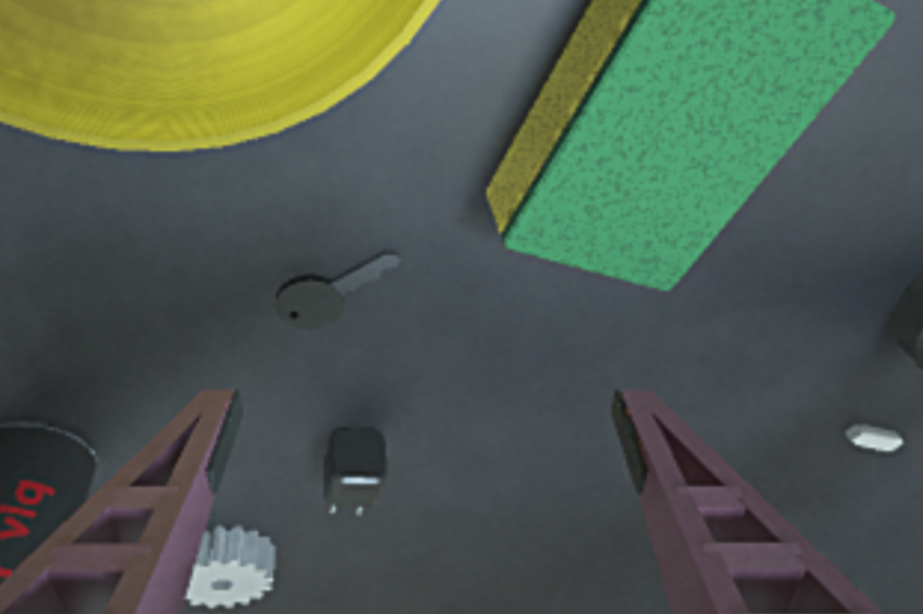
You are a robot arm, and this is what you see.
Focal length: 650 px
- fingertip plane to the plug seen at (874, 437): 17.8 centimeters
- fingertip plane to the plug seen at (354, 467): 12.2 centimeters
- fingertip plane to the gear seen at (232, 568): 12.9 centimeters
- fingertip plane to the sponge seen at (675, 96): 10.1 centimeters
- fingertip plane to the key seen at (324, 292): 12.7 centimeters
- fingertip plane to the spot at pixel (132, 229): 11.9 centimeters
